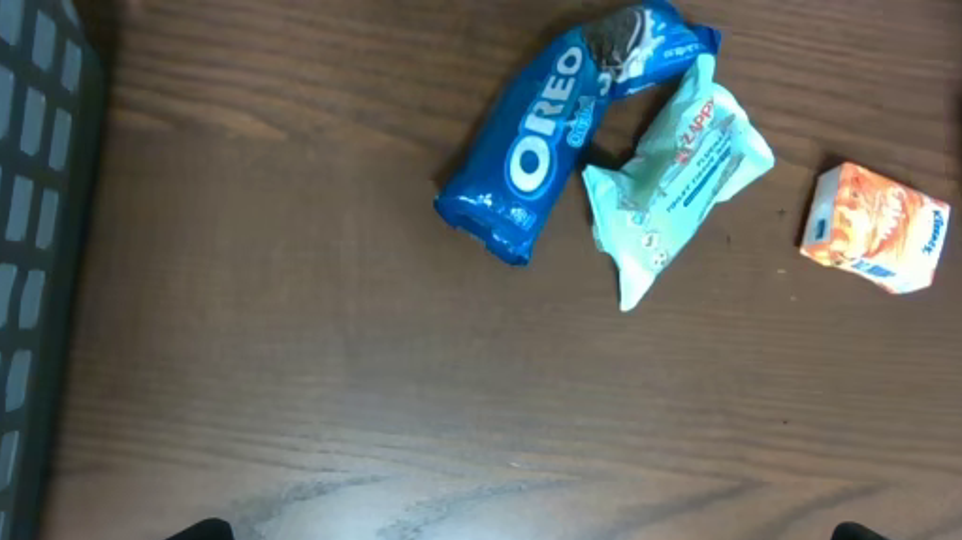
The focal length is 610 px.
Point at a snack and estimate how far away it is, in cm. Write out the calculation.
Location: (703, 153)
Opposite edges: (598, 249), (740, 107)
Span in pixels = √((740 − 598)² + (249 − 107)²) = 201 px
Real span ≈ 10.4 cm
Distance from the camera = focal length × real span ÷ span in pixels = 610 × 10.4 ÷ 201 = 31.6 cm
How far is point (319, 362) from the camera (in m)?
0.332
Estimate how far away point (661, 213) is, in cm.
31.6
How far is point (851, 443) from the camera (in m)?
0.375
